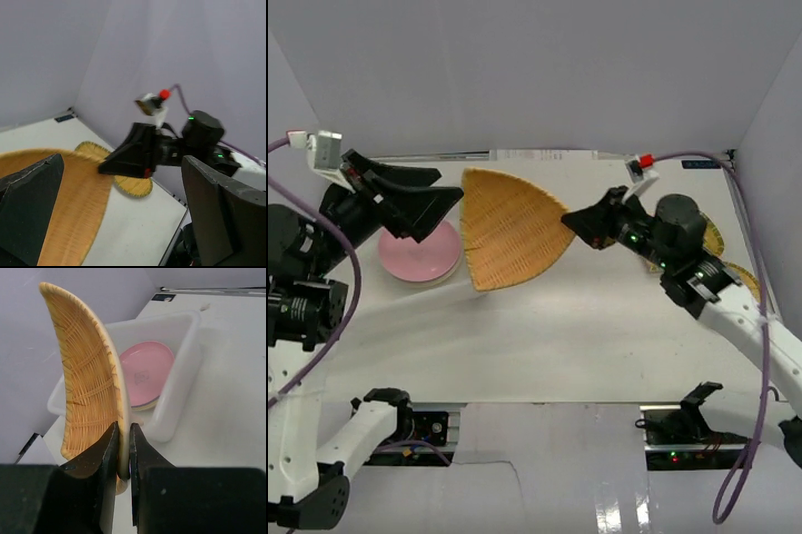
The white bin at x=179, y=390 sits 462 millimetres from the camera.
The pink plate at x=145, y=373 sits 595 millimetres from the camera.
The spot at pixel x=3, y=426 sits 734 millimetres from the camera.
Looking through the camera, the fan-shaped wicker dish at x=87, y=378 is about 238 millimetres away.
